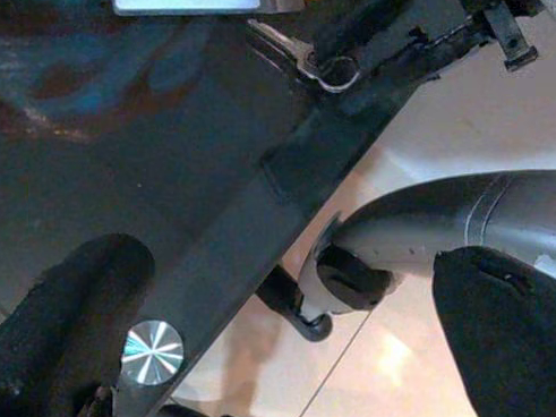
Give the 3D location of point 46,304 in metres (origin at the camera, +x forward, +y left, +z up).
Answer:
(0.066, 0.034, -0.014)

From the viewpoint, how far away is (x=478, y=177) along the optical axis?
36.5cm

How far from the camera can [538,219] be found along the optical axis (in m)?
0.304

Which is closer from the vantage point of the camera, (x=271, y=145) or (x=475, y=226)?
(x=271, y=145)

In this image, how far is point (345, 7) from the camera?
285 millimetres

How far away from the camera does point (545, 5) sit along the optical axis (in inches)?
7.94

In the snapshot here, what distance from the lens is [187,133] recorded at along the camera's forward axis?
247 mm

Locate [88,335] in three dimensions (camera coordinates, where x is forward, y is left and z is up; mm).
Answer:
(69, 29, -20)

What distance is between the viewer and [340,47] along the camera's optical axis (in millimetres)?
258

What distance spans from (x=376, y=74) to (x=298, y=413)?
0.646m

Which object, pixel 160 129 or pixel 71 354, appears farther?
pixel 160 129

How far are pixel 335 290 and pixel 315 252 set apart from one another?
5.0 cm

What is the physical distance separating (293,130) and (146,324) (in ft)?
0.428

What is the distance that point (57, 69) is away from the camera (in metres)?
0.237

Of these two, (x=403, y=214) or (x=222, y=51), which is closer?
(x=222, y=51)

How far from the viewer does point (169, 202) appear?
0.777 ft

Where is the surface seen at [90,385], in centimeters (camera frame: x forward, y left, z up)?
(6.9, 2.9, -2.8)

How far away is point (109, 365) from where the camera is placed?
7.7 centimetres

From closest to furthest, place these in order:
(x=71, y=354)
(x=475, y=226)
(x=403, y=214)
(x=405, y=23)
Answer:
(x=71, y=354)
(x=405, y=23)
(x=475, y=226)
(x=403, y=214)

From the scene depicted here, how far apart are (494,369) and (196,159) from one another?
19.2cm

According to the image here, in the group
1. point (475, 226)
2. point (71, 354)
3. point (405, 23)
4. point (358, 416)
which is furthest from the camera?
point (358, 416)

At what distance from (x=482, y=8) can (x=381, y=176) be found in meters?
0.692

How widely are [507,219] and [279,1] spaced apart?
0.671 feet
